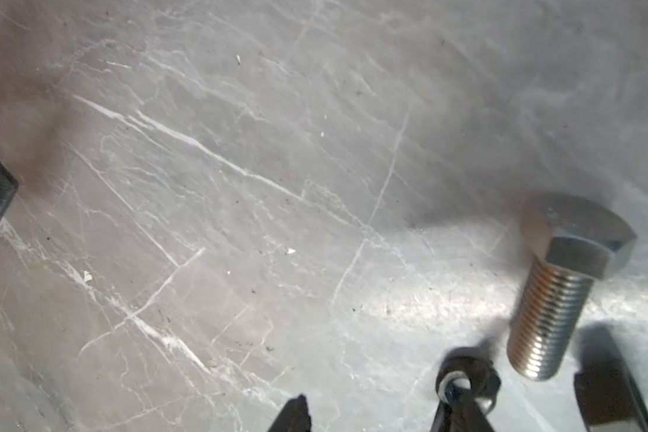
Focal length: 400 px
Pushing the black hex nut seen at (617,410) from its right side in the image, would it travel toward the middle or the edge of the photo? the middle
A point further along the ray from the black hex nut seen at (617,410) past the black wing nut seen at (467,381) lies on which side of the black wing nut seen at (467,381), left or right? left
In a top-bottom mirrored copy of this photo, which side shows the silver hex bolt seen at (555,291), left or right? right
